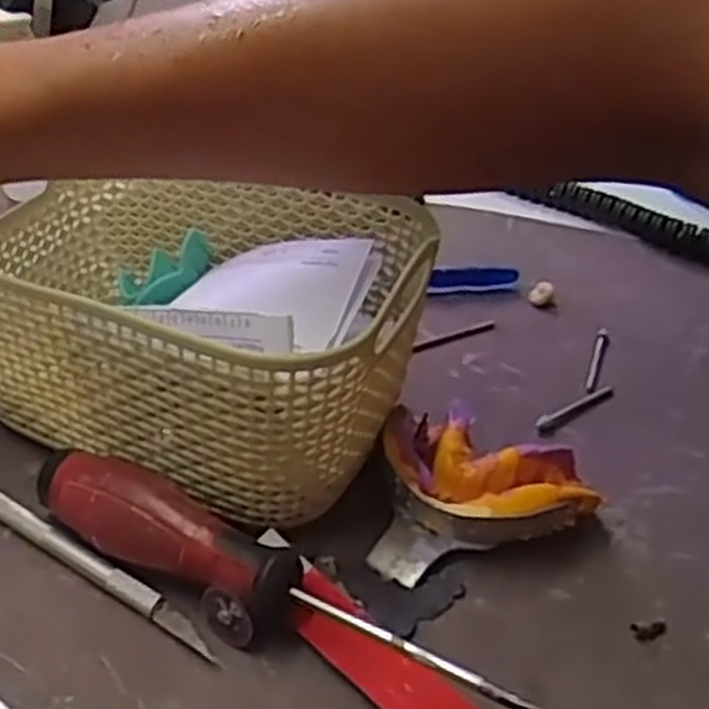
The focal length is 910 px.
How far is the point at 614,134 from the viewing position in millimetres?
288

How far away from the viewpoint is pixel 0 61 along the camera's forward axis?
26.0 cm

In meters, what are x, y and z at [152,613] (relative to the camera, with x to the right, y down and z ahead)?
(-0.063, 0.080, 0.275)

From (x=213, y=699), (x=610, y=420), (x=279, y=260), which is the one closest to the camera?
(x=213, y=699)

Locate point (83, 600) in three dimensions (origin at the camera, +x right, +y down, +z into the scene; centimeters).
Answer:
(-8.7, 7.9, 28.1)

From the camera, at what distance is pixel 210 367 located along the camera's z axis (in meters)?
0.260

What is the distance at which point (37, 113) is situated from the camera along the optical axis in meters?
0.260

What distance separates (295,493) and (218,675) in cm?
6.0

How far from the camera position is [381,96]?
0.908 feet

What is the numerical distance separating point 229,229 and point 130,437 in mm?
113

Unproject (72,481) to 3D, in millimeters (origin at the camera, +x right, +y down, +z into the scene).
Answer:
(-94, 42, 290)

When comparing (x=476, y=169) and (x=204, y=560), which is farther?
(x=476, y=169)

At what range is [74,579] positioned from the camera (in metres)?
0.287

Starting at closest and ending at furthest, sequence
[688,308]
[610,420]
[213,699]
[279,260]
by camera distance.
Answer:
[213,699] < [279,260] < [610,420] < [688,308]

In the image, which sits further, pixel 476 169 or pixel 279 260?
pixel 279 260

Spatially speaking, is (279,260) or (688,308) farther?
(688,308)

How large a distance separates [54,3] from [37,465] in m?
0.299

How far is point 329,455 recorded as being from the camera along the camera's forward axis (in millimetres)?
288

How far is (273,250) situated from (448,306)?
114 millimetres

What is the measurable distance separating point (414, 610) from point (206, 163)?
157 mm

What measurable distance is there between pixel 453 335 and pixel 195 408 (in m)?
0.167

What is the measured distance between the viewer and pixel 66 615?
277 millimetres

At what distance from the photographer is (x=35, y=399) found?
309 millimetres
